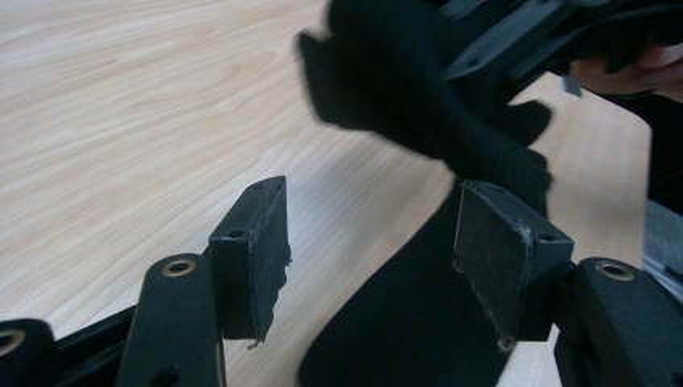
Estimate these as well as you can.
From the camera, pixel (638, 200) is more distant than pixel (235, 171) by 0.074 metres.
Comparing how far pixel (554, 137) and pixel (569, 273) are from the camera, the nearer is pixel (569, 273).
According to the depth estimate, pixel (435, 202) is 0.249 metres from the camera.
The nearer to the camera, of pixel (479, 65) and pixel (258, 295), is pixel (258, 295).
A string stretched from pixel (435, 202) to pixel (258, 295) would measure 0.194 metres.
